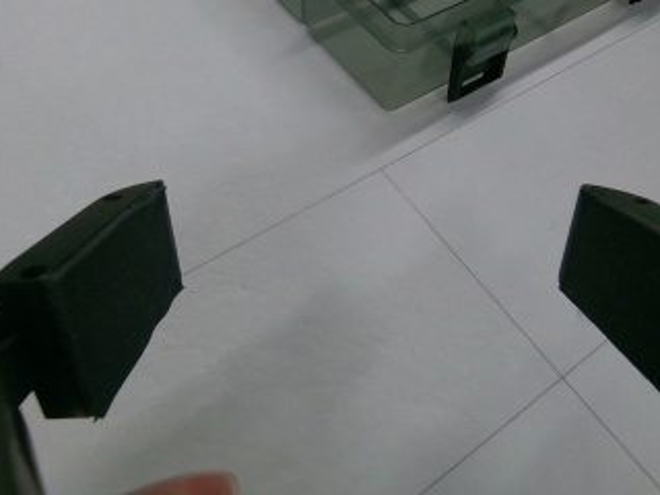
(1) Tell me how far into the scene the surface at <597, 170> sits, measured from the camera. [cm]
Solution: 16.9
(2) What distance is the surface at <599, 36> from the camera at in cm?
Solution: 20.6
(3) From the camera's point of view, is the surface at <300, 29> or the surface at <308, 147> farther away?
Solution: surface at <300, 29>
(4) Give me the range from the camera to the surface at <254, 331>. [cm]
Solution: 13.9
